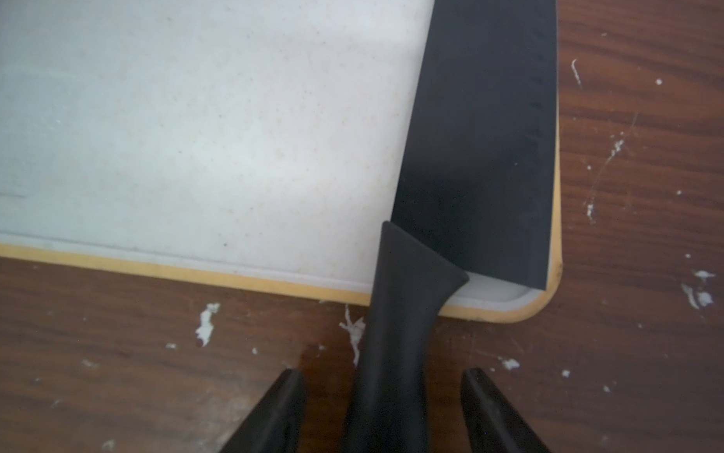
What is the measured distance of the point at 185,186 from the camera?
113 millimetres

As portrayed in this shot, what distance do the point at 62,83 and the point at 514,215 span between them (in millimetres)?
206

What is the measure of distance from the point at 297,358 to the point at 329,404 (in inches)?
0.78

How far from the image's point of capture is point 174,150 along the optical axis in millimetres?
116

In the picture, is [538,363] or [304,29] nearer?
[538,363]

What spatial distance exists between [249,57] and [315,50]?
0.031 m

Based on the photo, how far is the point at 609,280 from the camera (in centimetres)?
11.1

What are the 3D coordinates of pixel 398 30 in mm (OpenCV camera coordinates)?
(19, -92, 131)

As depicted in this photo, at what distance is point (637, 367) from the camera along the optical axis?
10.3cm

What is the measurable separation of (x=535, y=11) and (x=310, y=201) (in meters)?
0.148

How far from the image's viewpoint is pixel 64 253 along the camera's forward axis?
104 mm

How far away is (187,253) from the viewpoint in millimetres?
106

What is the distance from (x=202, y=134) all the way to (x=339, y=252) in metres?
0.078

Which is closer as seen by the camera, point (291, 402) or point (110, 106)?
point (291, 402)

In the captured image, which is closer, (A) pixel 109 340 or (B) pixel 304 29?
(A) pixel 109 340

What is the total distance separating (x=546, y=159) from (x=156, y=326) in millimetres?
175

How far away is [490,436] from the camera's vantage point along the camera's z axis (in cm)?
6.3

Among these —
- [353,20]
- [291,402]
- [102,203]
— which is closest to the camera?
[291,402]

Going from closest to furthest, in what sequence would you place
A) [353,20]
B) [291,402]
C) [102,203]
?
[291,402], [102,203], [353,20]

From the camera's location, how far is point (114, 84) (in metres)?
0.122

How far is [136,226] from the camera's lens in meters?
0.109

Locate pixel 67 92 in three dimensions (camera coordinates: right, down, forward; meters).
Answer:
(-0.130, -0.055, 0.121)

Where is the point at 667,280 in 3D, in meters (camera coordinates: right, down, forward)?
(0.136, 0.023, 0.111)
